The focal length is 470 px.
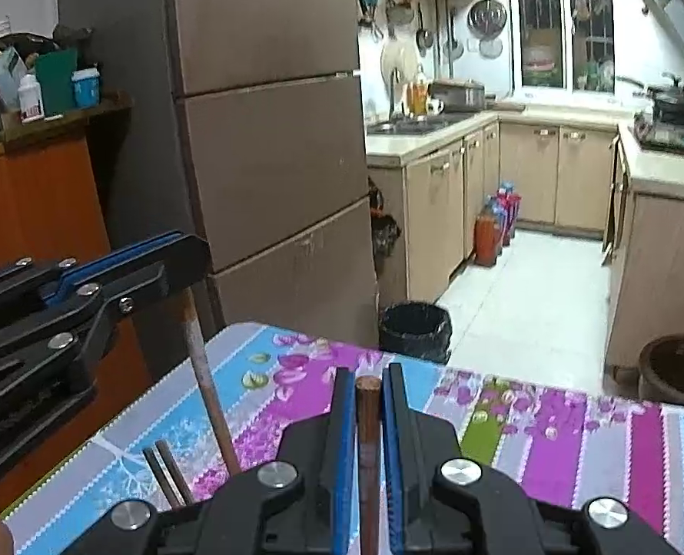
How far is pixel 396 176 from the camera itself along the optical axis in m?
1.689

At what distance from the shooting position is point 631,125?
2.249 meters

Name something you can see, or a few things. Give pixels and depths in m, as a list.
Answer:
- worktop (582, 438): 0.470 m

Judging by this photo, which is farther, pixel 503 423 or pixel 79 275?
pixel 503 423

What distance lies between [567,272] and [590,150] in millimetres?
794

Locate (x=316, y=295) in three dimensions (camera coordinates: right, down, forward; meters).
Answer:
(-0.065, 0.044, 1.184)

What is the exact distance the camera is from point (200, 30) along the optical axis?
74.5 cm

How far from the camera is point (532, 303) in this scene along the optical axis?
2.167 m

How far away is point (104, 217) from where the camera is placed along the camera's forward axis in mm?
1123

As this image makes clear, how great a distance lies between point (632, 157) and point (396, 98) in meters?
1.514

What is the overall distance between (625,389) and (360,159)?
129.0cm

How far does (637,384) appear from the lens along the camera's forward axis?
151.9cm

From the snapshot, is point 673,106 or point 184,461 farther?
point 673,106

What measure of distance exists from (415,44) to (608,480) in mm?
2930

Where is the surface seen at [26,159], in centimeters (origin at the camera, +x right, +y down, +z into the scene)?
(-61.7, -22.5, 74.6)

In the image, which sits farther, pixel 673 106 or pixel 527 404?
pixel 673 106

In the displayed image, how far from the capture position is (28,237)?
2.568ft

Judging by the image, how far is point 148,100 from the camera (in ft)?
2.747
